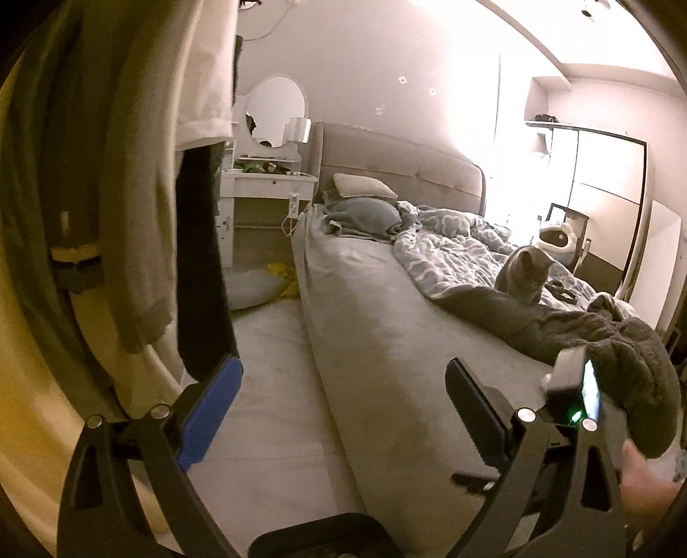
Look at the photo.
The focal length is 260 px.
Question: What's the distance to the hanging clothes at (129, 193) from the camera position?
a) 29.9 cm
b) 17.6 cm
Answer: b

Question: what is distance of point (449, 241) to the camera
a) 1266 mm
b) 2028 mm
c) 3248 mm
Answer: a

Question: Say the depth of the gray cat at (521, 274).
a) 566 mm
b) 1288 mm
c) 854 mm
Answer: a

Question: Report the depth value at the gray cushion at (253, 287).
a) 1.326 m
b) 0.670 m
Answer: a

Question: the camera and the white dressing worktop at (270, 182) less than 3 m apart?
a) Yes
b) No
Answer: a

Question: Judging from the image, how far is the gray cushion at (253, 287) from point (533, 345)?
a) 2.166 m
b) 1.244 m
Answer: b

